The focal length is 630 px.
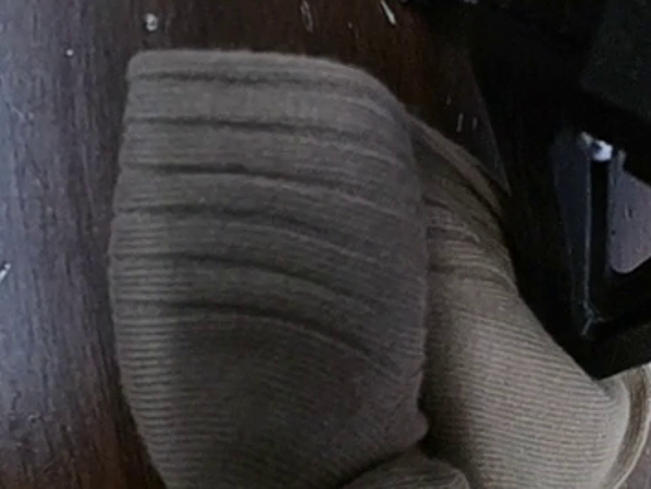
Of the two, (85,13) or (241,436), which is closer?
(241,436)

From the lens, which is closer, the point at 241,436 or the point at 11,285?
the point at 241,436

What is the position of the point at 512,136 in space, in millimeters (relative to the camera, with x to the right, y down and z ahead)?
(28, -15, 89)

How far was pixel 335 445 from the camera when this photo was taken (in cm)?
7.0

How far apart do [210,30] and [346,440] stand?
7.3cm

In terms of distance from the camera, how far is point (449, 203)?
0.102 metres

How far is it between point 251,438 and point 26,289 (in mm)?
49

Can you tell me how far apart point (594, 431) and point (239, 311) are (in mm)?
72

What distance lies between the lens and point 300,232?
0.254 ft

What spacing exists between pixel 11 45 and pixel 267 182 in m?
0.052

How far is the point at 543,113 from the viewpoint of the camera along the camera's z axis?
82 millimetres

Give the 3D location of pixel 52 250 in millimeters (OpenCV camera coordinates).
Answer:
(-44, 2, 95)

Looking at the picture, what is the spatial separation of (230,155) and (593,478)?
87 millimetres

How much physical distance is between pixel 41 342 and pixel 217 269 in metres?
0.041

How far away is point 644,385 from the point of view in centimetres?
11.7

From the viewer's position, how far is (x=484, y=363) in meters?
0.099

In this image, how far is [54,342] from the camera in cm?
9.6

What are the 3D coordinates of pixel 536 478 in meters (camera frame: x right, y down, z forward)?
(0.036, 0.041, 0.099)

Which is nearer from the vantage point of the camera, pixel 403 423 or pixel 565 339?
pixel 403 423

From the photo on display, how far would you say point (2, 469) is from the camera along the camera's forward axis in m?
0.092

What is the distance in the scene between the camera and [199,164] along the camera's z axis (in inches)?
3.17
